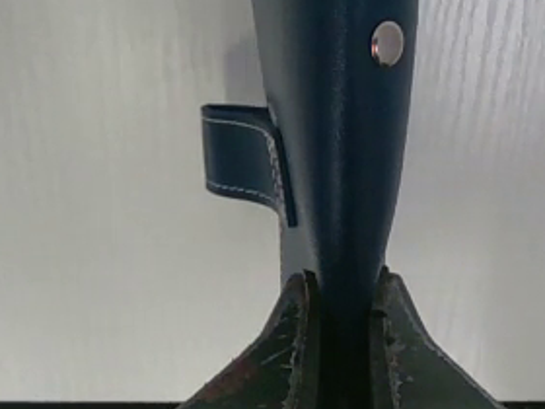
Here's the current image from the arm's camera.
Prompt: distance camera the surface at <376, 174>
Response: About 12.3 cm.

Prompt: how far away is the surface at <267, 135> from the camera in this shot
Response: About 15.5 cm.

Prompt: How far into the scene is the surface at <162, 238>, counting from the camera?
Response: About 23.6 cm.

